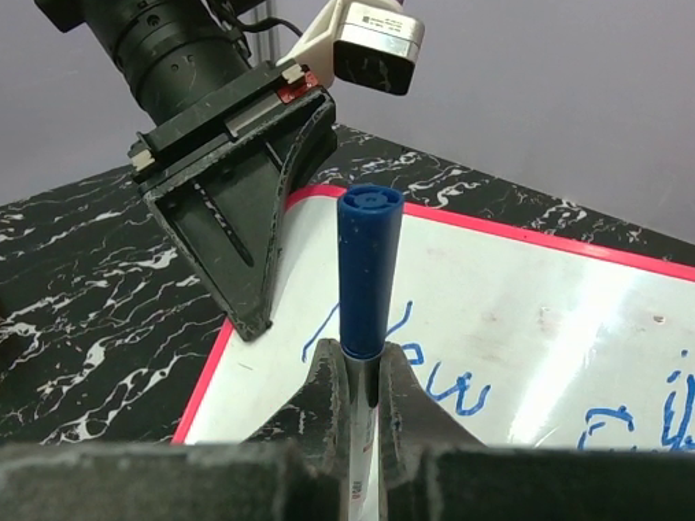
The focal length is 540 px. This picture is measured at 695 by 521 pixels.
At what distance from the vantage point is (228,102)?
25.2 centimetres

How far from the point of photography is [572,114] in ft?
2.044

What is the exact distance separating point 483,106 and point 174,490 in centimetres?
72.2

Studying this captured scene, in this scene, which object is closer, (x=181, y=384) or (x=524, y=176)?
(x=181, y=384)

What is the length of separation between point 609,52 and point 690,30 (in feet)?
0.253

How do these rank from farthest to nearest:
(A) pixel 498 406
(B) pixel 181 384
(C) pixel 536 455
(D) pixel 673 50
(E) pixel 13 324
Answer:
1. (D) pixel 673 50
2. (E) pixel 13 324
3. (B) pixel 181 384
4. (A) pixel 498 406
5. (C) pixel 536 455

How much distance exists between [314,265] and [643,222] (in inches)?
20.02

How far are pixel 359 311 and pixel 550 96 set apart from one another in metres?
0.603

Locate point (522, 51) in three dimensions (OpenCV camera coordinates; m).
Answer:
(0.206, -0.245, 0.632)

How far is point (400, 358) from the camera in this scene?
0.132 m

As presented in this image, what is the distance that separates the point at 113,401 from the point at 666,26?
608mm

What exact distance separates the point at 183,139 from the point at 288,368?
0.115 meters

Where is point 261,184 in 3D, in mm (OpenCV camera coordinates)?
(-41, -36, 263)

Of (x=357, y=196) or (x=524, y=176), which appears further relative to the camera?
(x=524, y=176)

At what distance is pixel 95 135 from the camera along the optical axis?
74.2 centimetres

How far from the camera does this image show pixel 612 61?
57.1cm

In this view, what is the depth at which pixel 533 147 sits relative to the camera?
0.673 meters

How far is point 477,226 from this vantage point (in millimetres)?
248

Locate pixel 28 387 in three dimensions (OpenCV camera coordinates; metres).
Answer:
(-0.243, 0.097, 0.414)

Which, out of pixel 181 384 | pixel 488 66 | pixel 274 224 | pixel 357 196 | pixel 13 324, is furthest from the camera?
pixel 488 66

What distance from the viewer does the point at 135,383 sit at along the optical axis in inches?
16.40

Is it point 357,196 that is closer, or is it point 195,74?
point 357,196

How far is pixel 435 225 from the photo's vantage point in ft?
0.833
